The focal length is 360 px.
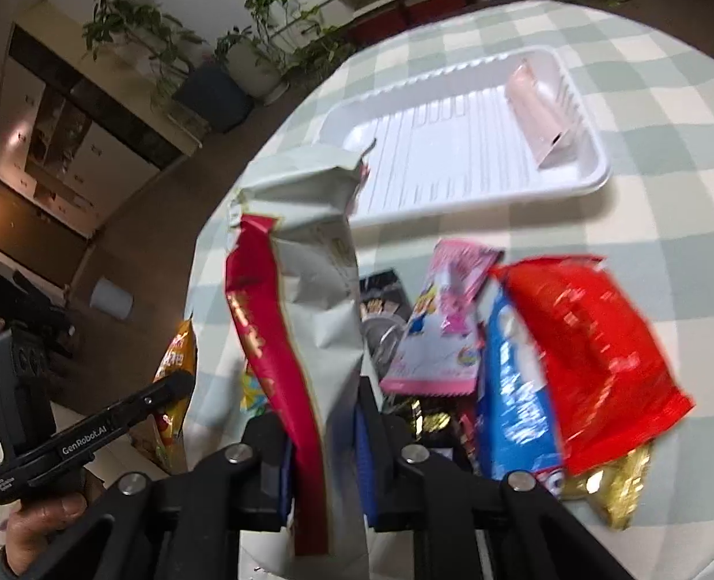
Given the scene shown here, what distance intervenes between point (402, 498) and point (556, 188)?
7.49 inches

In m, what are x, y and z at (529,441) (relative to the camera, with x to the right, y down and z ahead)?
(0.068, 0.058, 0.117)

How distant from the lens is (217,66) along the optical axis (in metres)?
1.87

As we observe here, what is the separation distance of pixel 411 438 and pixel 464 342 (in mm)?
88

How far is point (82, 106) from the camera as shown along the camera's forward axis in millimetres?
2081

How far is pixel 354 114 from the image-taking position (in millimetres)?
385

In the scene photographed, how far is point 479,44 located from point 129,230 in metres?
3.31

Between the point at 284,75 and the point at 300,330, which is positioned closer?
the point at 300,330

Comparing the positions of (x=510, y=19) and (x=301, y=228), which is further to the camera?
(x=510, y=19)

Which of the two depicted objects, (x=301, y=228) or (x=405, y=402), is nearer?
(x=301, y=228)

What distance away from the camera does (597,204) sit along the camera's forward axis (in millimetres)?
189

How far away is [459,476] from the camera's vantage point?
2.69 inches

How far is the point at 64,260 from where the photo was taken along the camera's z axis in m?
3.44

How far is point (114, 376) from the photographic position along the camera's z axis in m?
1.64

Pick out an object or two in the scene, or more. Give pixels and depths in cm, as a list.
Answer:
- red packet (588, 348): 12.0 cm
- pink cartoon packet (444, 325): 17.3 cm
- blue packet (516, 394): 12.8 cm

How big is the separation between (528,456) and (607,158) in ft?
0.58

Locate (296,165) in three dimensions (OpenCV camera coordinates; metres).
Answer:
(-0.018, -0.039, 0.105)

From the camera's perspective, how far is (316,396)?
3.56 inches
